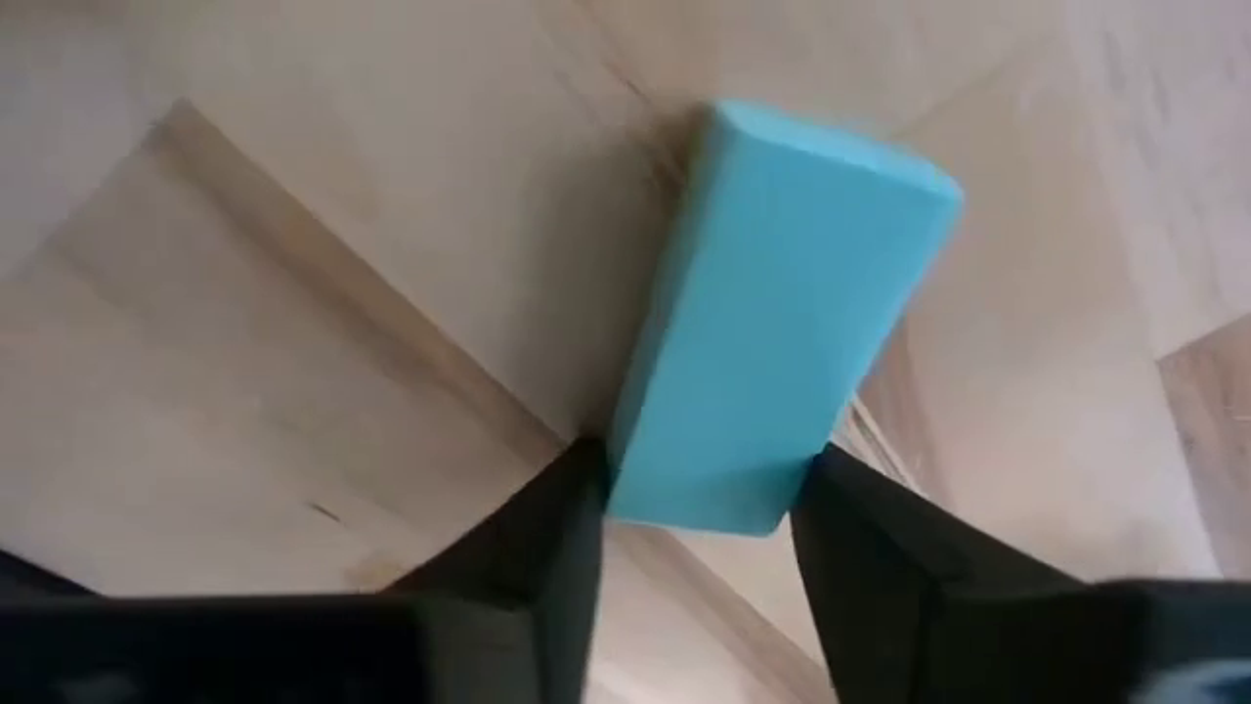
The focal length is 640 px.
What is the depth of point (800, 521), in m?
0.096
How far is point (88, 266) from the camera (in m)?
0.075
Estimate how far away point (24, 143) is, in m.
0.067
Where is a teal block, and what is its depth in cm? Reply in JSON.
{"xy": [818, 212], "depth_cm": 7.1}
